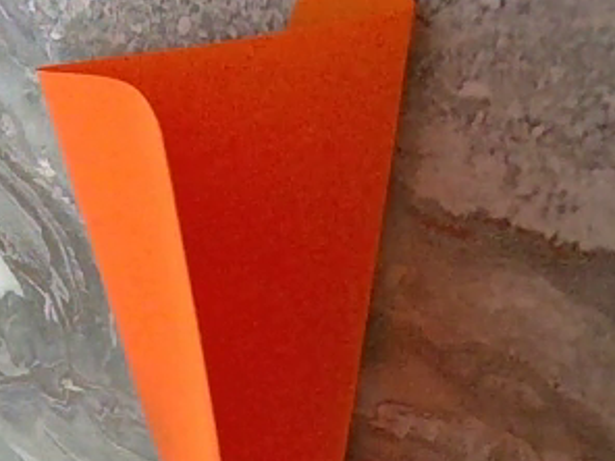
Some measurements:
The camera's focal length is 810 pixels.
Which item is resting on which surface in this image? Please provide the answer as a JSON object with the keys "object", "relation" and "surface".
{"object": "folded orange sheet", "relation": "on", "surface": "marbled stone-like surface"}
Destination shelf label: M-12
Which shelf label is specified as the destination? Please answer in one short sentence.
The specified destination shelf label is M-12.
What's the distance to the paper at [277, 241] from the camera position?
Around 9.0 cm.
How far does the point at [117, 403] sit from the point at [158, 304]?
Around 5.6 cm.
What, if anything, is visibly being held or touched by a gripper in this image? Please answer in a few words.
No gripper is visible.
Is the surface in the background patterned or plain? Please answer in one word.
Patterned
